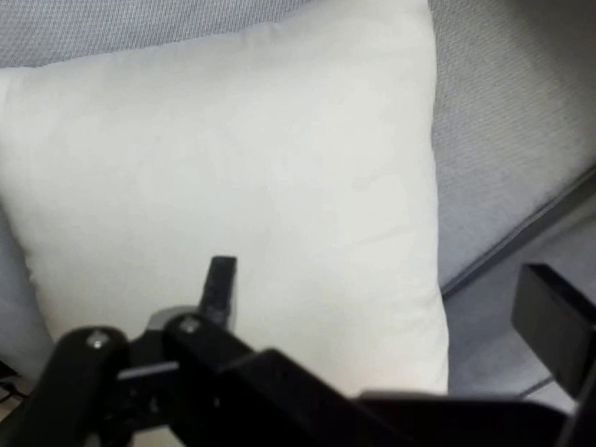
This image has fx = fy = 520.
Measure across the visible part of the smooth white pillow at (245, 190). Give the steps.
Actual span ≈ 24.3 cm
Edges: (0, 201), (436, 182)
Apparent span = √((436 - 0)² + (201 - 182)²) = 436 px
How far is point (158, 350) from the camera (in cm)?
11.4
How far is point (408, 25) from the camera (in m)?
0.28
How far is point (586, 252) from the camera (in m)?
0.39
